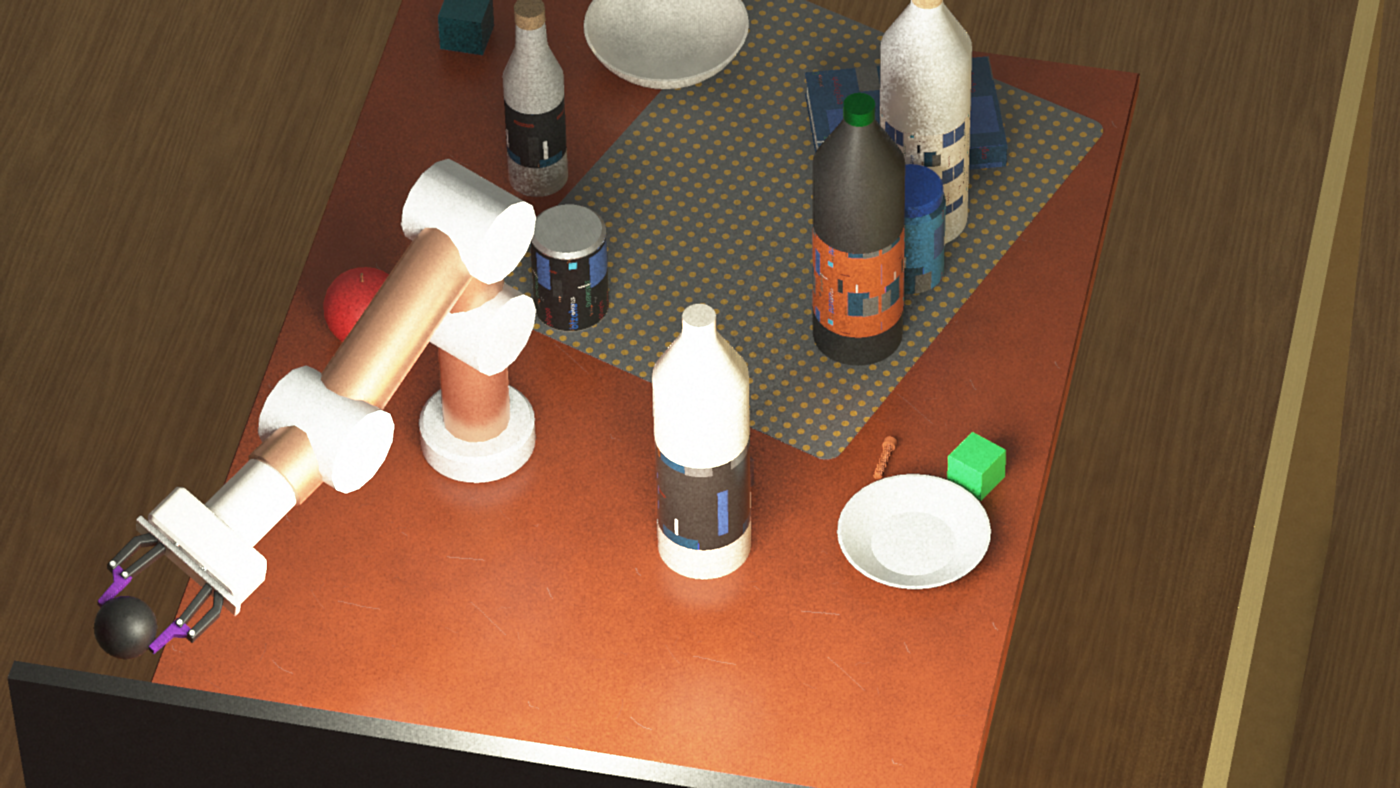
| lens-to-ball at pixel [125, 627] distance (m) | 4.95 |
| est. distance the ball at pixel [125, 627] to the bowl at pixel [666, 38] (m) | 1.07 |
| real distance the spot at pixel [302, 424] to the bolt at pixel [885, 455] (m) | 0.60 |
